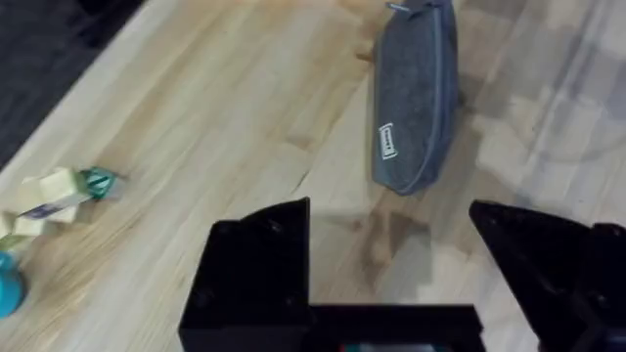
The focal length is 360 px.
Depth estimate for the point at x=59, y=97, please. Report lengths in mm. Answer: That's 1392 millimeters.
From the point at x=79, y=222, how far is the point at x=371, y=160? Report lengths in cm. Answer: About 34.1 centimeters.
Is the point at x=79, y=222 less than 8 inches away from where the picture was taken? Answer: No.
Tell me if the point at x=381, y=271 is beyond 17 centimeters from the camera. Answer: Yes.
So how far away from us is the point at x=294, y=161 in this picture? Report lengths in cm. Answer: Somewhere near 43.4 centimeters.
